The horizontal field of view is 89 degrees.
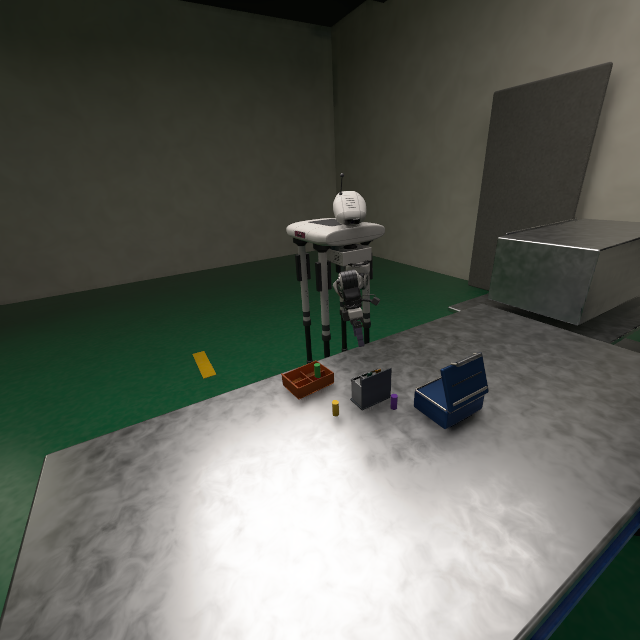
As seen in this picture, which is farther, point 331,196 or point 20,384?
point 331,196

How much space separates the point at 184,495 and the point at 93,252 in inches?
248.52

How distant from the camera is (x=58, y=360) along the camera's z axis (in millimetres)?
3499

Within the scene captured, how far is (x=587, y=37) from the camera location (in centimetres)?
330.1

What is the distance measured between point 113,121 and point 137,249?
2.088 meters

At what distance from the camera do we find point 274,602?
676 mm

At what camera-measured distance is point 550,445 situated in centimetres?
101.2

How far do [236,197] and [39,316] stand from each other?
3950 millimetres

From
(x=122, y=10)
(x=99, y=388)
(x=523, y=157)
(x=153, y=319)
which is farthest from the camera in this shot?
(x=122, y=10)

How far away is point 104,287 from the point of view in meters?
6.016

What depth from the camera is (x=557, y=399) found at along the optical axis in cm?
120.7

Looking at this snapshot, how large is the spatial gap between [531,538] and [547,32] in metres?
5.046

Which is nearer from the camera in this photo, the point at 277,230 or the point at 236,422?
the point at 236,422

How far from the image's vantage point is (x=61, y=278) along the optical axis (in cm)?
567.0

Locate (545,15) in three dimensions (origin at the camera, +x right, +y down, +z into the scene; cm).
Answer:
(246.9, -333.4, 354.8)

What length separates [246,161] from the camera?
6559 mm

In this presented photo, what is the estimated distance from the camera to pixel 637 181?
3.244 m

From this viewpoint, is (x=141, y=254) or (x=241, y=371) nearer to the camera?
(x=241, y=371)

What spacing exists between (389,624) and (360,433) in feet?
1.689

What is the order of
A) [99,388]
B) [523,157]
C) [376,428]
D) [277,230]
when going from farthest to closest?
[277,230] → [523,157] → [99,388] → [376,428]

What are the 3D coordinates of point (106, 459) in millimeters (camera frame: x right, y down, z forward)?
(-698, 456, 1060)

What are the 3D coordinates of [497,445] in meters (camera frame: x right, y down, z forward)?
(0.561, 0.396, 1.024)

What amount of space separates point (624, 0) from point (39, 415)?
6.372 meters
